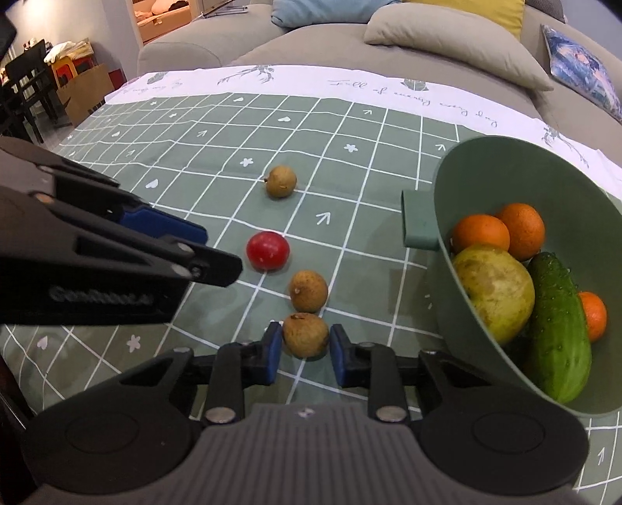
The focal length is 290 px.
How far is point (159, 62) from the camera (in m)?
0.562
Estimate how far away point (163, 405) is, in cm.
5.5
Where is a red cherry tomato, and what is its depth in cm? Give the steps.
Pixel: (267, 251)
Edges: (245, 252), (290, 252)
Size in the image = 290 - 245 = 45 px
Physical size: about 3.1 cm
Depth = focal length * physical size / size in the image = 290 * 3.1 / 45 = 20.0 cm
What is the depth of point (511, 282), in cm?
12.3
